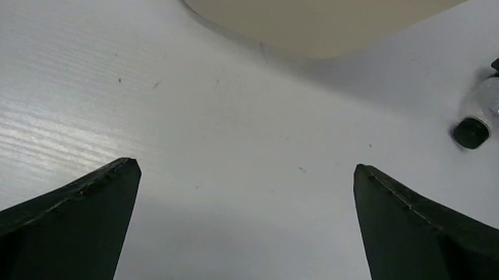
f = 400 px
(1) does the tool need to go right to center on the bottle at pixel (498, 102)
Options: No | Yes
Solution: Yes
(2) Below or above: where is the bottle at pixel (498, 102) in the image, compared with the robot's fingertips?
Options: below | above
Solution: above
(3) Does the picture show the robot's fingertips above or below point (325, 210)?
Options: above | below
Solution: above
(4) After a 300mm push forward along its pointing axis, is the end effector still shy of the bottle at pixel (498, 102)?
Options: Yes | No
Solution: No
